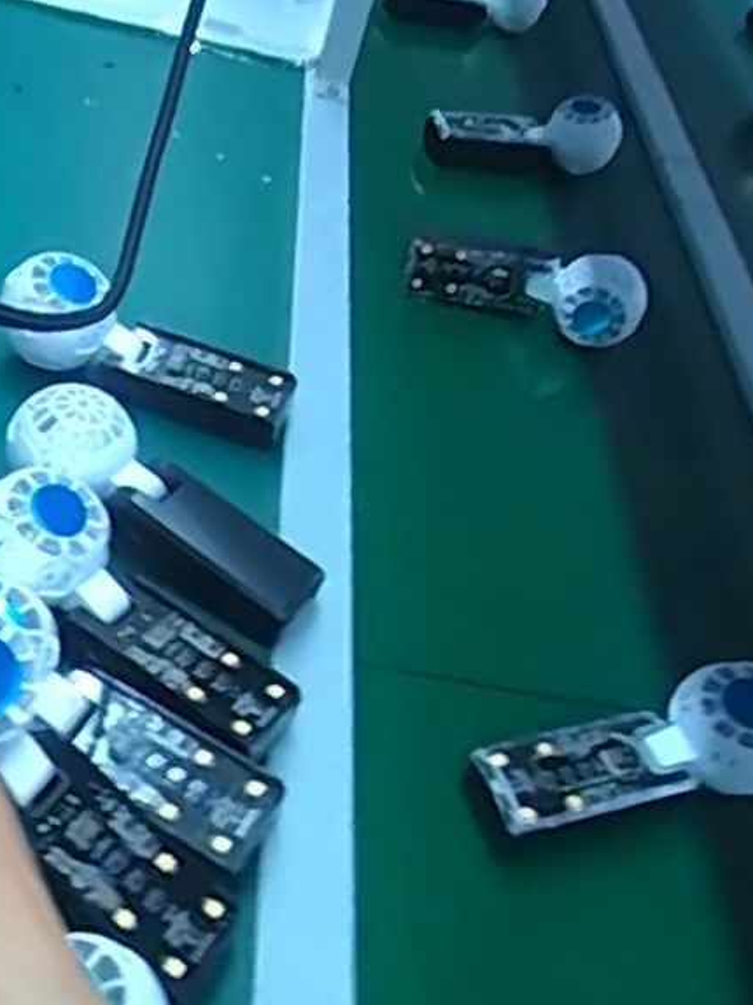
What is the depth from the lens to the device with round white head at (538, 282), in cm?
75.0
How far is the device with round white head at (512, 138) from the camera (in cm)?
92.5
